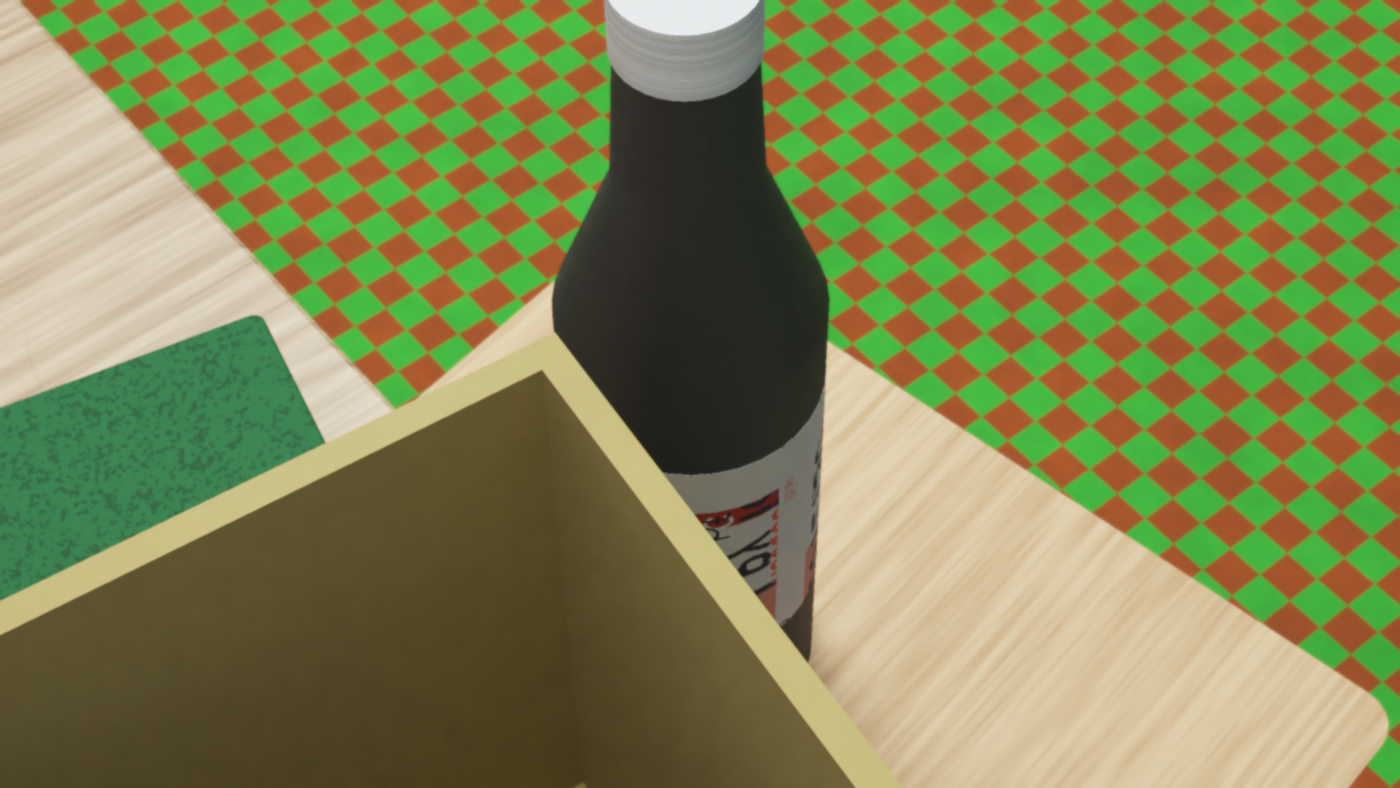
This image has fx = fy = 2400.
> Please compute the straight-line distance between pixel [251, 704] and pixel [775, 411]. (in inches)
4.9 inches
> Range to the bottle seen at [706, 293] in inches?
19.1 inches
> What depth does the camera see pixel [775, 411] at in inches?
20.0 inches
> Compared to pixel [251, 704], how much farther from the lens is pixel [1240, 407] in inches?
42.5 inches
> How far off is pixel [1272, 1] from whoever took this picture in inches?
70.9 inches
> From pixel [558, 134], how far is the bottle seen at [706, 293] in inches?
49.5 inches
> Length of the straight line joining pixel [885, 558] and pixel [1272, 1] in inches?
49.9 inches
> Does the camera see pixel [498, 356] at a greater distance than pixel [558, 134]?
No
